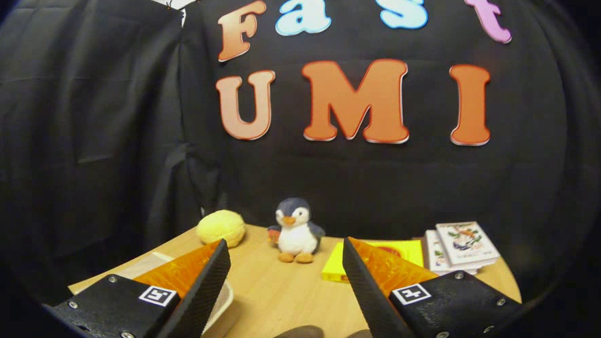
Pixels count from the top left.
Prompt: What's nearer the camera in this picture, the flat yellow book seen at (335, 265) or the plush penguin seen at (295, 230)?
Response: The flat yellow book.

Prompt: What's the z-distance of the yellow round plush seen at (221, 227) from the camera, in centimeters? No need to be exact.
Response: 69 cm.

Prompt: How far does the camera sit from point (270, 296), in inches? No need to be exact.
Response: 18 in.

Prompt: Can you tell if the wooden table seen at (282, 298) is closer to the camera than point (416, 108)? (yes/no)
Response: Yes.

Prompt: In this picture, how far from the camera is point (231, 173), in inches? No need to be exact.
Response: 42 in.

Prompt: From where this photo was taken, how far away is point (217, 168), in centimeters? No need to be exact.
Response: 110 cm.

